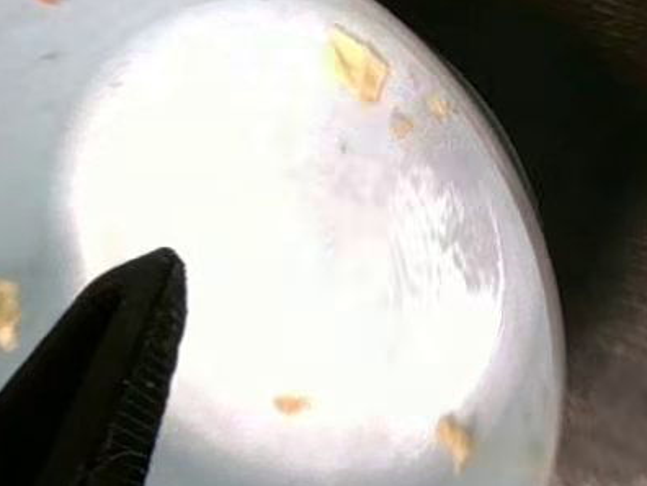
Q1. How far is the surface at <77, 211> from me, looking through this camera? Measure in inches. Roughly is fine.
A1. 8

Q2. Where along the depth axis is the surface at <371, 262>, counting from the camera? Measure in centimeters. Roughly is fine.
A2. 19

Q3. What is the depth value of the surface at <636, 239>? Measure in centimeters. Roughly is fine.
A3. 17

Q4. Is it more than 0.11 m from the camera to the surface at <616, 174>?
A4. yes

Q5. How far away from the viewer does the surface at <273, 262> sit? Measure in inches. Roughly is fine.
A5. 8

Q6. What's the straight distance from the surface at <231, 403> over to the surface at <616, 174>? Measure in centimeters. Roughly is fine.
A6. 9

